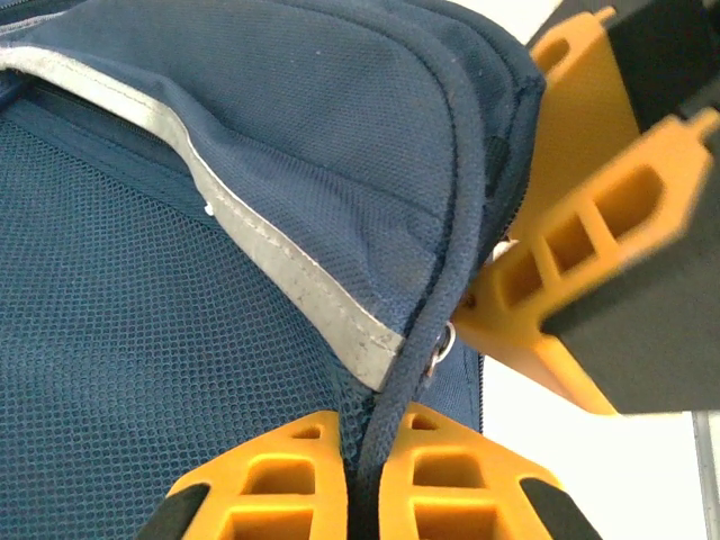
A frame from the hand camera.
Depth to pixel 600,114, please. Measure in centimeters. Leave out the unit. 9.9
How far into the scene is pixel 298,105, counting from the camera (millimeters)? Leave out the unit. 111
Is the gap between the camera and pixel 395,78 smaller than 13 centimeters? yes
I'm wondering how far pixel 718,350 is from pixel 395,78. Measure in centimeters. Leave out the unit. 7.8
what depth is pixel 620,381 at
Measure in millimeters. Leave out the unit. 75
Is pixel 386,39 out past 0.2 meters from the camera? no
